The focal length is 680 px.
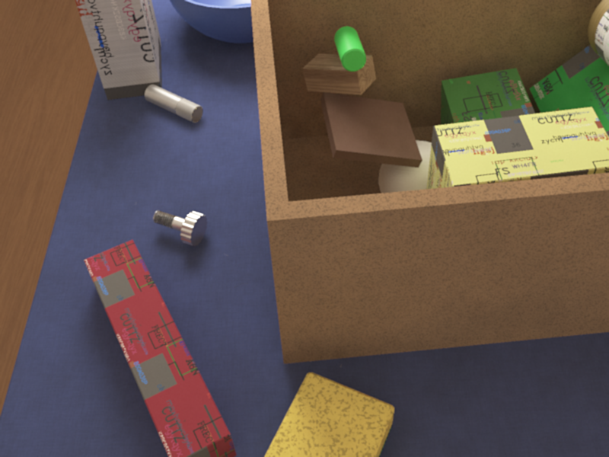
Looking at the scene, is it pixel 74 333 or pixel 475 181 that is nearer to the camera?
pixel 475 181

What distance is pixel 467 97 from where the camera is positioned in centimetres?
59.1

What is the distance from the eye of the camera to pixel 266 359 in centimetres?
52.6

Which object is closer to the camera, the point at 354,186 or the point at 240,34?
the point at 354,186

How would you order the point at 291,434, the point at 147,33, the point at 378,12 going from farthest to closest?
the point at 147,33
the point at 378,12
the point at 291,434

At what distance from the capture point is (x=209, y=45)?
78.7cm

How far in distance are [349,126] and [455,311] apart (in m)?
0.174

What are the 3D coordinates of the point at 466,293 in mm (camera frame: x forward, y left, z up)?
(470, -112, -45)

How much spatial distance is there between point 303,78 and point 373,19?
8.4 centimetres

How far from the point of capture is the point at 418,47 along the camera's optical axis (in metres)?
0.608

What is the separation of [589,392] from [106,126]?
0.512m

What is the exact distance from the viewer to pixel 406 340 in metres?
0.512

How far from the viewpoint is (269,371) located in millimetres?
519

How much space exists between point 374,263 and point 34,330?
0.961 ft

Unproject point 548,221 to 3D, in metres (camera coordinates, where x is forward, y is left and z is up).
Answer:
(0.416, -0.149, 0.004)

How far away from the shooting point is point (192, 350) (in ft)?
1.748

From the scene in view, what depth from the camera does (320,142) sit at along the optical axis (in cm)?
67.3
